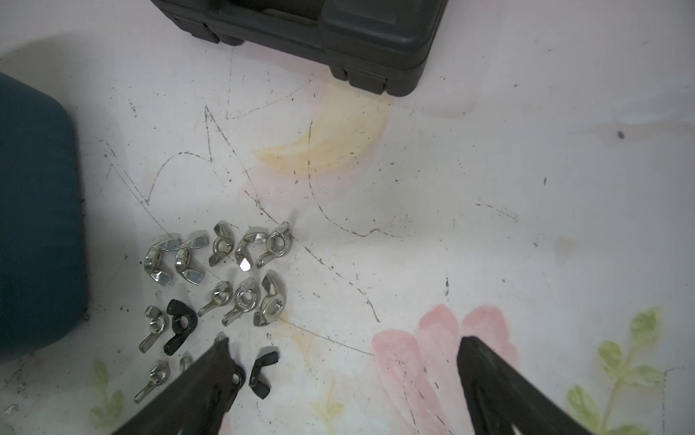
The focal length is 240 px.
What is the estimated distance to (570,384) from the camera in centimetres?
17.0

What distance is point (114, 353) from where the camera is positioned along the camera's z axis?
218 millimetres

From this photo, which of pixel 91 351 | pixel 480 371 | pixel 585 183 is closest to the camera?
pixel 480 371

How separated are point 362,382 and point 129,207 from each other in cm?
25.4

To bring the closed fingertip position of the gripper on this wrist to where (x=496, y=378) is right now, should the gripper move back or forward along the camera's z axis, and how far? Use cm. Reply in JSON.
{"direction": "back", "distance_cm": 2.2}

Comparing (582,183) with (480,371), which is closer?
(480,371)

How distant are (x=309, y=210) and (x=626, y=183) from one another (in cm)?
23.7

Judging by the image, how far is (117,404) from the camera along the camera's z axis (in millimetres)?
214

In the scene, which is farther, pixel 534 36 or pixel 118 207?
pixel 118 207

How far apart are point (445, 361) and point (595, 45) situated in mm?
253

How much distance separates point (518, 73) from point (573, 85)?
0.133 ft

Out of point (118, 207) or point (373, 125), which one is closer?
point (373, 125)

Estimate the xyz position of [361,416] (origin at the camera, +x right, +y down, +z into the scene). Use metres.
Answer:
(0.013, 0.145, 0.186)

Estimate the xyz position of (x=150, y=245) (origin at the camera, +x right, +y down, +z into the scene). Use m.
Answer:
(-0.176, 0.028, 0.223)

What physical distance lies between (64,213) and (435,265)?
12.64 inches

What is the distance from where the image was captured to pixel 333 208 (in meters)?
0.203

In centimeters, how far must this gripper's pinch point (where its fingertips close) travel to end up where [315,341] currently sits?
11.3

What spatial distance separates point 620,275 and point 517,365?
9.4 cm

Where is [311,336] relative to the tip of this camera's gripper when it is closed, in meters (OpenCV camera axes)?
(-0.027, 0.042, 0.102)

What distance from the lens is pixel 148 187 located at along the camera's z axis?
0.228 meters

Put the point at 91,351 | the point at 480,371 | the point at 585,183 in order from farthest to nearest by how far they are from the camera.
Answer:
1. the point at 91,351
2. the point at 585,183
3. the point at 480,371

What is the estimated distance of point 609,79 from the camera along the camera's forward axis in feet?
0.606

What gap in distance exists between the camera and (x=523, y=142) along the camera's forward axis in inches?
7.43

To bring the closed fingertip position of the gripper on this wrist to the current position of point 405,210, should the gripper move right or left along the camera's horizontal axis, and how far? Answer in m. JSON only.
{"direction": "right", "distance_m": 0.049}

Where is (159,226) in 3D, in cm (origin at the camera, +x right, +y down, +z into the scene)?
(-16.8, 1.2, 22.3)

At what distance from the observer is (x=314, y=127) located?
0.212 m

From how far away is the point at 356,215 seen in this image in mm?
201
